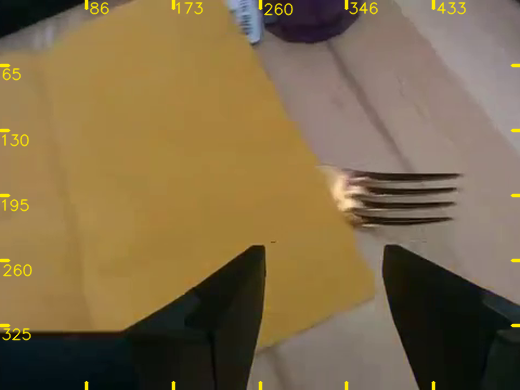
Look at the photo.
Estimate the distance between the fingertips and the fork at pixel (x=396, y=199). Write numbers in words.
six centimetres
